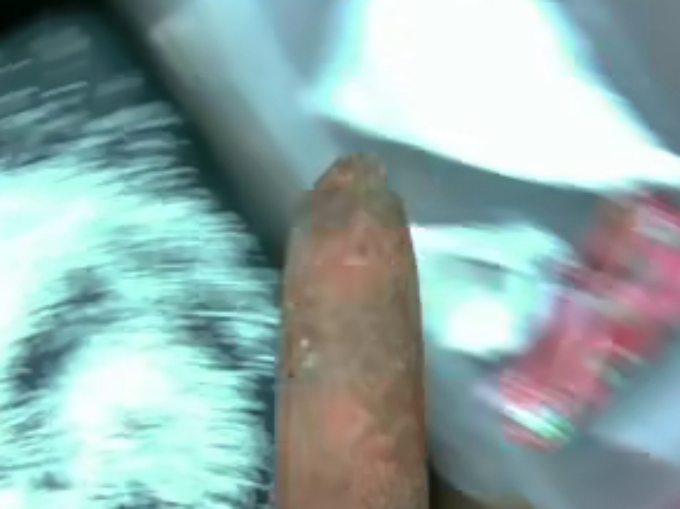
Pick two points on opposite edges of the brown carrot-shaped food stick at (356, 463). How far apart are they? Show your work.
True size ≈ 1.8 cm
Edge pixels: (275, 463), (425, 463)
Apparent size = 425 - 275 = 150 px
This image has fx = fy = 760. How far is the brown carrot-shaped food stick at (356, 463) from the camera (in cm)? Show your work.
Distance from the camera = focal length · true size / apparent size = 760 · 1.8 / 150 = 9.1 cm
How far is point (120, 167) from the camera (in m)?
0.306
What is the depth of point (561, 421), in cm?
31.4
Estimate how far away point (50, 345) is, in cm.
29.5
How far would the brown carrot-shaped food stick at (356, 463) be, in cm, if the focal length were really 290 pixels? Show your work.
Distance from the camera = focal length · true size / apparent size = 290 · 1.8 / 150 = 3.5 cm
